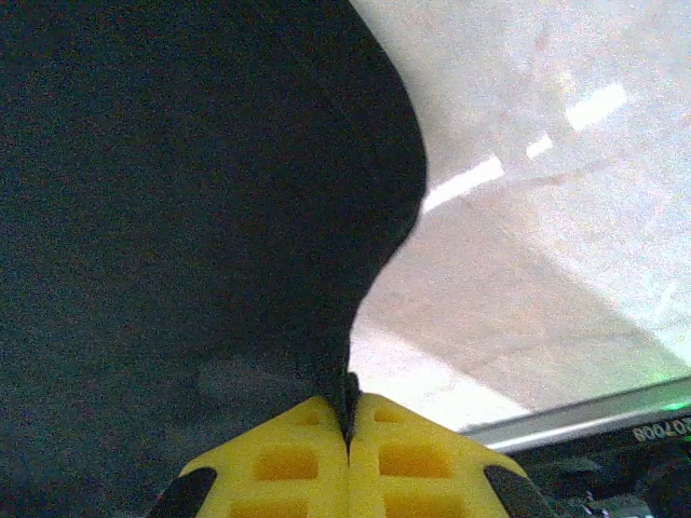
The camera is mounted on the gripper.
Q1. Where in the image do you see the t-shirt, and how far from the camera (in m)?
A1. (183, 194), 0.147 metres

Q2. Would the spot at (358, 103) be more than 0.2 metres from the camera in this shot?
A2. No

